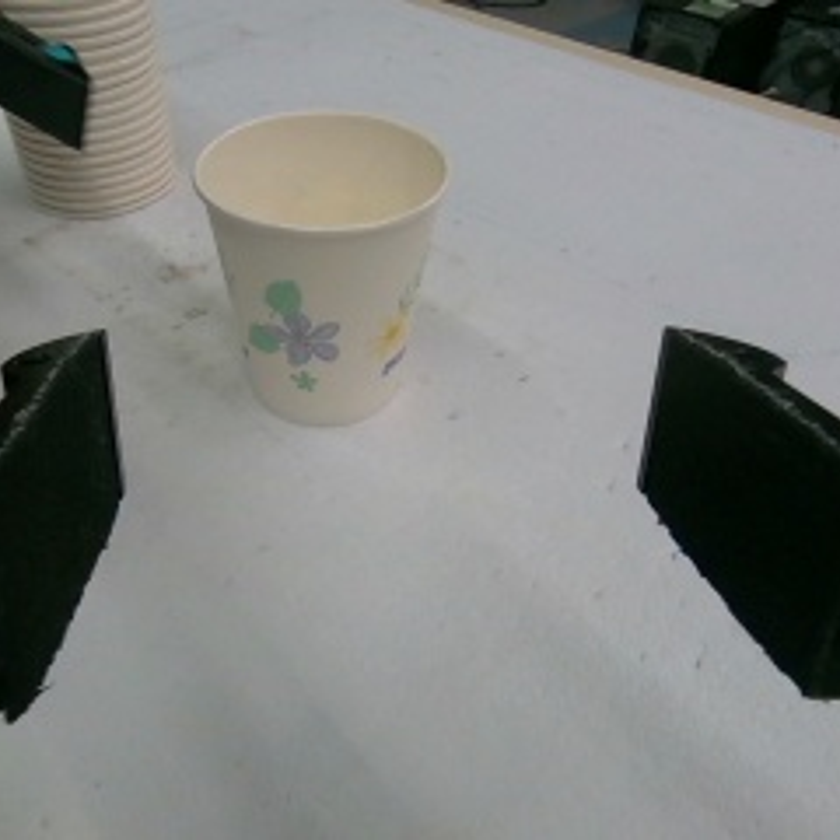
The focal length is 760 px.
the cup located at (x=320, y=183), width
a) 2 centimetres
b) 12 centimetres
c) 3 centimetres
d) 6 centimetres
d
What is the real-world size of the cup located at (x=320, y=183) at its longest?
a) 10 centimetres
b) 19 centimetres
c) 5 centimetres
a
